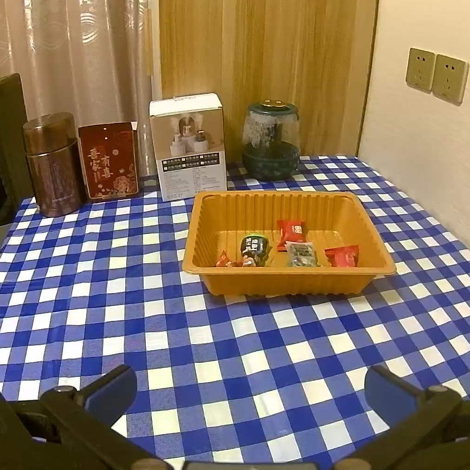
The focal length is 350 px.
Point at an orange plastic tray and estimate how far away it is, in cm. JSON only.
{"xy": [214, 282], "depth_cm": 44.2}
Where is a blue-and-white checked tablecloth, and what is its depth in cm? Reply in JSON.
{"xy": [214, 352], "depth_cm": 40.3}
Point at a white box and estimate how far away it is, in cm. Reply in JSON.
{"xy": [188, 145], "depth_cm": 60.1}
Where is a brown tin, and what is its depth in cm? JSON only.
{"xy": [52, 164], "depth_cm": 54.9}
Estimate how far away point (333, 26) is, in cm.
62.1
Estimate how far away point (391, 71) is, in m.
0.648
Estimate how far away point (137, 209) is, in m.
0.639
